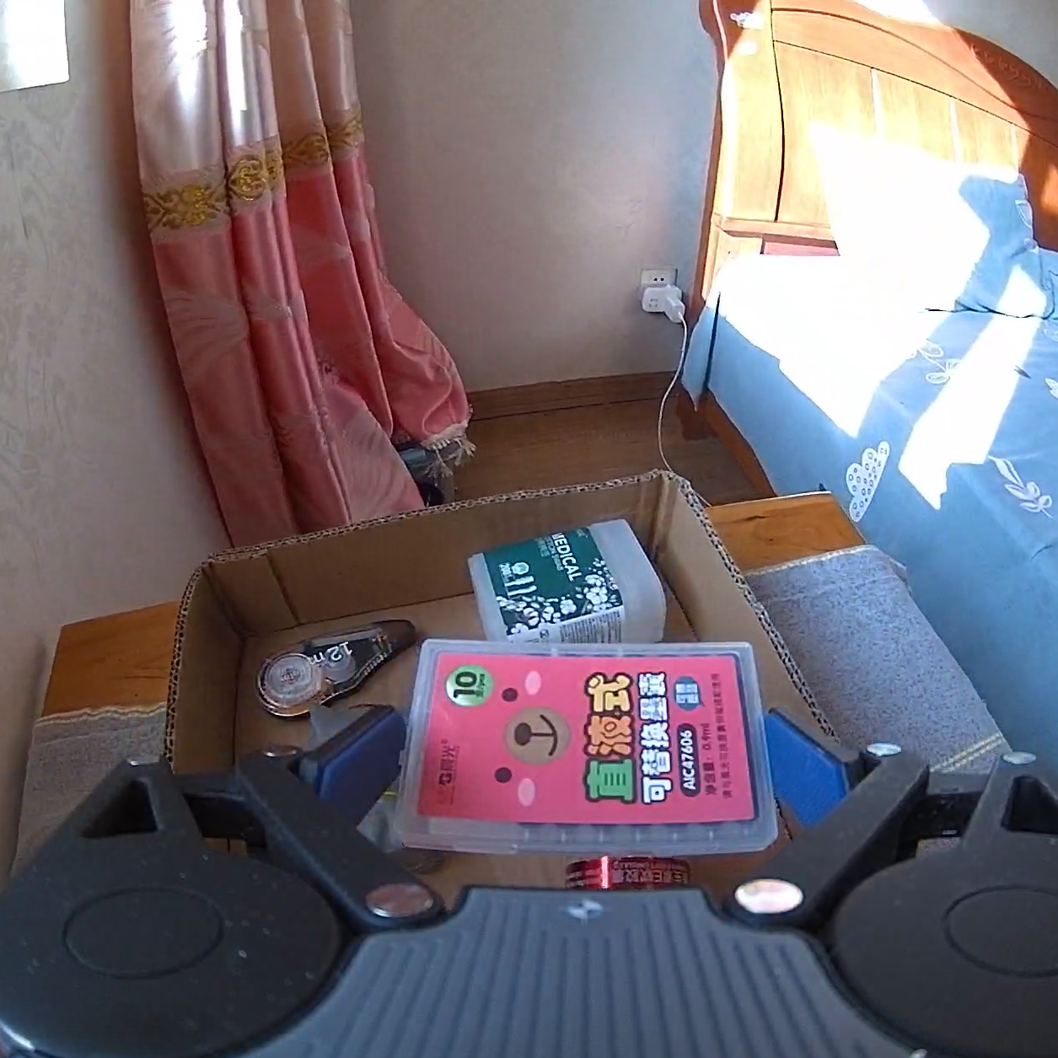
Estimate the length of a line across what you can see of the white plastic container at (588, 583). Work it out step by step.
True span: about 8.3 cm
Edges: (481, 616), (657, 575)
Span in pixels = sqrt((657 - 481)^2 + (616 - 575)^2) = 181 px
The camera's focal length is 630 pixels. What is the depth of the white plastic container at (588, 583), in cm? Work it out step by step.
Depth = focal length * true span / span in pixels = 630 * 8.3 / 181 = 28.9 cm
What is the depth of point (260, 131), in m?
0.46
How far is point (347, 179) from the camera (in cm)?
72.6
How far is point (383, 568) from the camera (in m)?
0.31
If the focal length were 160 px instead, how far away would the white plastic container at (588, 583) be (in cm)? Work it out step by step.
Depth = focal length * true span / span in pixels = 160 * 8.3 / 181 = 7.3 cm
